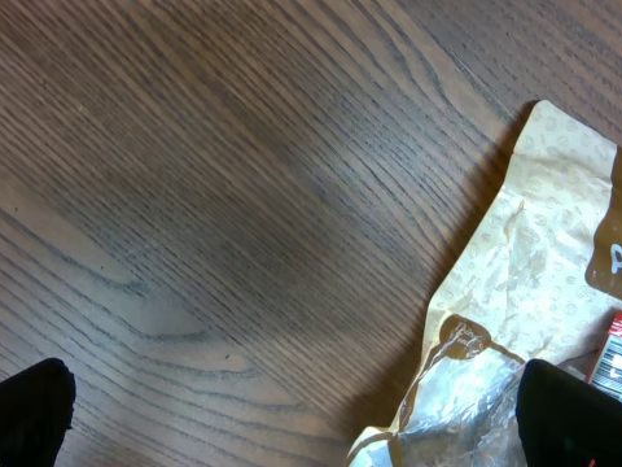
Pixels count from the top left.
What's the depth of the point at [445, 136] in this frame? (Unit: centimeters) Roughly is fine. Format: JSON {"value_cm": 19}
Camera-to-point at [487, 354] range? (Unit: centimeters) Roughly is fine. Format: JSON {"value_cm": 20}
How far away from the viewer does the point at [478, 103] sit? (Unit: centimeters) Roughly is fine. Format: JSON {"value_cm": 18}
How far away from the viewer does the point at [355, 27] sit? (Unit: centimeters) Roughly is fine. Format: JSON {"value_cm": 17}
